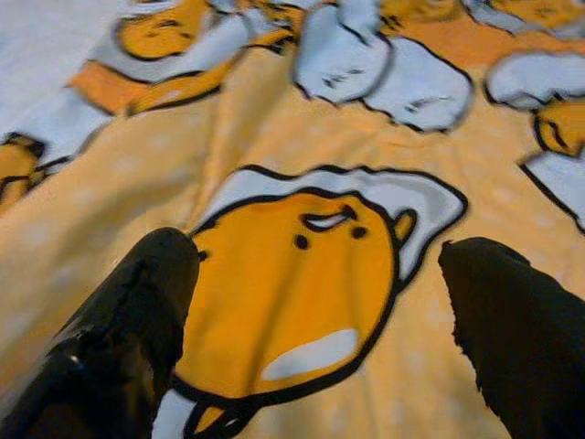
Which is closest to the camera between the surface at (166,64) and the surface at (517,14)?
the surface at (166,64)
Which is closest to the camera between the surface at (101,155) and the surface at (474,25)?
the surface at (101,155)
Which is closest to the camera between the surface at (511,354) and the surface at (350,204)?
the surface at (511,354)
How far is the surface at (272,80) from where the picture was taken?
around 302 millimetres
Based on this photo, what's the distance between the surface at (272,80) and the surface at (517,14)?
around 310 millimetres
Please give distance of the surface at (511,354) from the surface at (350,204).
around 162 millimetres
